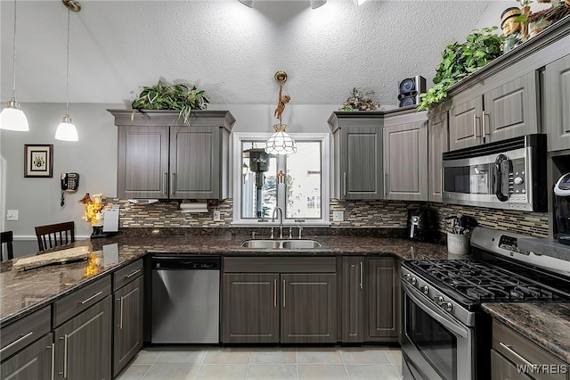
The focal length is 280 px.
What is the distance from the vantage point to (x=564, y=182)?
1.25 meters

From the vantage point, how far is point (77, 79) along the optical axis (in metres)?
2.94

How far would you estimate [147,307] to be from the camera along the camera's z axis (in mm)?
2463

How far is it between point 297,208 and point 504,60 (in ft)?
7.37

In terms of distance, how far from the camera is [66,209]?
319 centimetres

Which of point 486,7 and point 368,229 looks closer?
point 486,7

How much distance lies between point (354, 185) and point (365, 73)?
117 cm

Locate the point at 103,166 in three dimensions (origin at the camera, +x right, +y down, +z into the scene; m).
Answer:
(-2.09, -0.27, 3.22)

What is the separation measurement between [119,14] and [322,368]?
3.46 metres

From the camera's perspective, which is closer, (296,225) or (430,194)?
(430,194)

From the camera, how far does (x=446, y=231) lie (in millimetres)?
2801

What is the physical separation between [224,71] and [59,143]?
2.10 meters

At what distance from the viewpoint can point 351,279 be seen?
250cm

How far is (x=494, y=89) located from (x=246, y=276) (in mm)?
2286

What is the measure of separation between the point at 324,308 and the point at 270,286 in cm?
52

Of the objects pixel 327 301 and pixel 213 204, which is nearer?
pixel 327 301

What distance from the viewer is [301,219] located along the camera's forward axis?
3.23 m

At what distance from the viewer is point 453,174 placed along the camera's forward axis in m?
2.06

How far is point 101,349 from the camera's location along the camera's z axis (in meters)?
1.83

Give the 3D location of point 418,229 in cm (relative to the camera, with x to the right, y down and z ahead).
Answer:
(137, 41, 288)

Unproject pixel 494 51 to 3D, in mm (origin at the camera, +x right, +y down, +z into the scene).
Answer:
(1465, -967, 1949)
